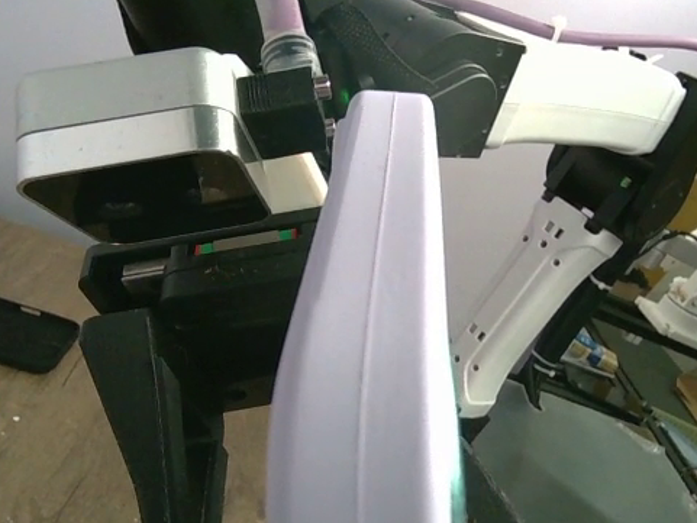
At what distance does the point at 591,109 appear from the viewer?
1.056 feet

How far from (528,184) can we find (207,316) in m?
0.665

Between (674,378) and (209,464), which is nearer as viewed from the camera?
(209,464)

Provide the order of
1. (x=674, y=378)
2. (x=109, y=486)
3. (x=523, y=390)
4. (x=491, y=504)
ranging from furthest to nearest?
1. (x=674, y=378)
2. (x=523, y=390)
3. (x=109, y=486)
4. (x=491, y=504)

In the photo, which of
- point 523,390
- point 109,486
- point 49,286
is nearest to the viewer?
point 109,486

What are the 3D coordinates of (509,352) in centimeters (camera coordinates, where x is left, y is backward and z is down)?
(-13.6, -47.2, 7.7)

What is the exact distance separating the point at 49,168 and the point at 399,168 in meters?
0.069

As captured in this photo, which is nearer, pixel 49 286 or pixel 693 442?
pixel 49 286

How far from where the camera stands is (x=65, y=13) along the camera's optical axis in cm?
67.7

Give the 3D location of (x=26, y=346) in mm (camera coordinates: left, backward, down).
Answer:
(303, -554, 81)

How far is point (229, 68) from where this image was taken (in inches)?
4.49

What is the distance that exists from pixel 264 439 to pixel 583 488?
0.425m

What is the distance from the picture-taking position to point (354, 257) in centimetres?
7.1

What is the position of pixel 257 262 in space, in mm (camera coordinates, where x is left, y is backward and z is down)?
(25, -160, 0)

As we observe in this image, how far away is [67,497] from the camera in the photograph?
449mm

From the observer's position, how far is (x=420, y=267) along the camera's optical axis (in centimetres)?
6.9

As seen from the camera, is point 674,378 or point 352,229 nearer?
point 352,229

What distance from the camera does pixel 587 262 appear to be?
0.433 m

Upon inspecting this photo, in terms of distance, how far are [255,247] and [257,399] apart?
2.58 inches

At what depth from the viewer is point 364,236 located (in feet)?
0.241

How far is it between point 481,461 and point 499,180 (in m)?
0.362

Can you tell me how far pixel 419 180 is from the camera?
83 mm

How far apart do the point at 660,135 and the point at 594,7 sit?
369 mm
